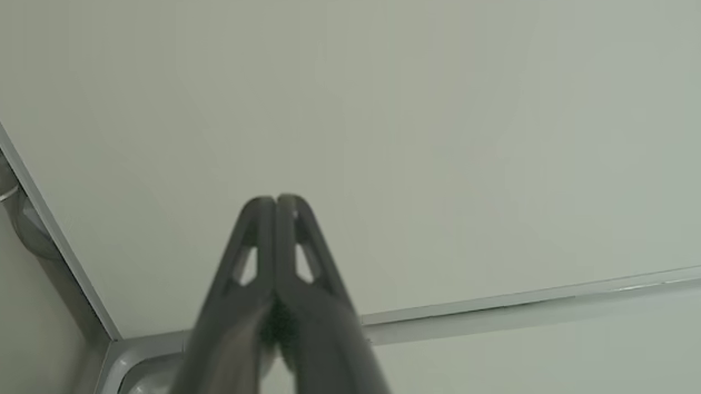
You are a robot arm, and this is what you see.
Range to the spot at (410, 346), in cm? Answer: Approximately 97.9 centimetres
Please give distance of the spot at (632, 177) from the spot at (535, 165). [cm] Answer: Approximately 14.3 centimetres
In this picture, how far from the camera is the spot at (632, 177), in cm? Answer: Approximately 81.1 centimetres
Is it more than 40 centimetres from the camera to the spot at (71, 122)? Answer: Yes
